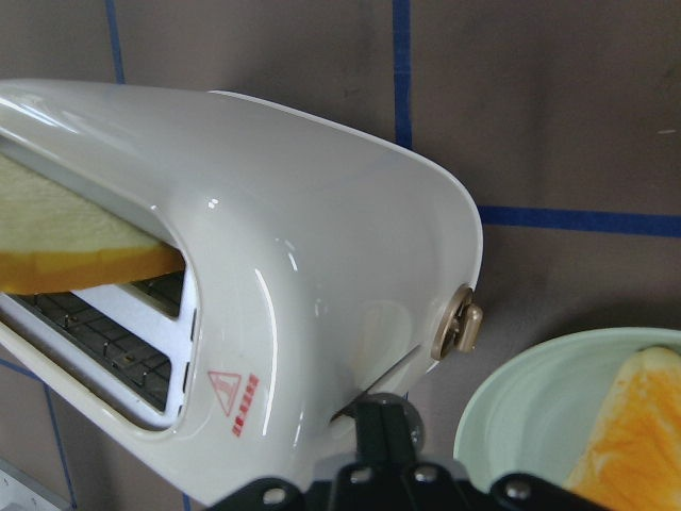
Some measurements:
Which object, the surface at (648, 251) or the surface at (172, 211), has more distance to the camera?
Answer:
the surface at (648, 251)
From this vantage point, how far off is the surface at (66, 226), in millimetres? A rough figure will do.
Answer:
161 millimetres
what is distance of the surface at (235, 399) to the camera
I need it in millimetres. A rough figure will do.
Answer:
155 millimetres
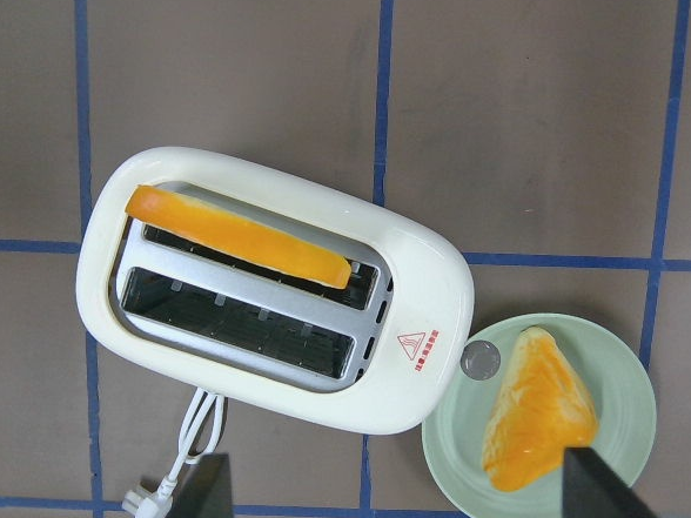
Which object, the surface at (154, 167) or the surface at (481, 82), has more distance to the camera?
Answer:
the surface at (481, 82)
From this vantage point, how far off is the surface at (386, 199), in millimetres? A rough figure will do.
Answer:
457 millimetres
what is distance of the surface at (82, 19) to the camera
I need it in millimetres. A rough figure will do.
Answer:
439 millimetres
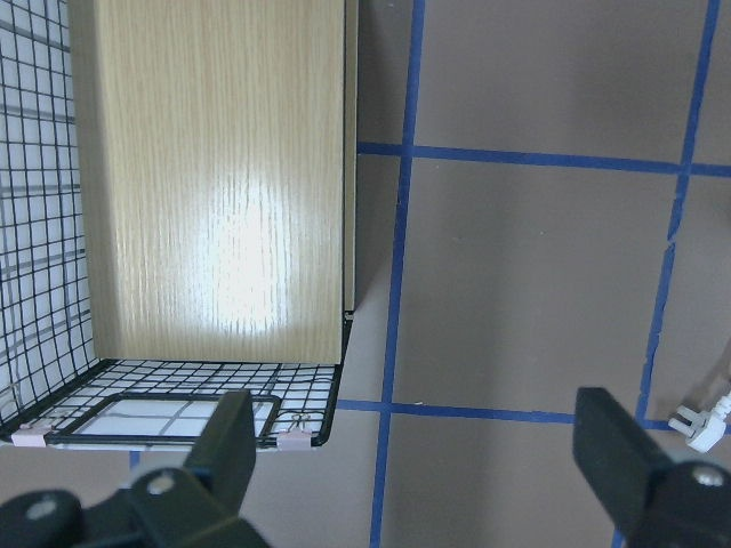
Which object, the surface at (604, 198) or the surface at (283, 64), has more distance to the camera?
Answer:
the surface at (604, 198)
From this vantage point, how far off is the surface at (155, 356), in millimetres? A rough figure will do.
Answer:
420 millimetres
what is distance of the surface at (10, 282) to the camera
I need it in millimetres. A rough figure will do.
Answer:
373 millimetres
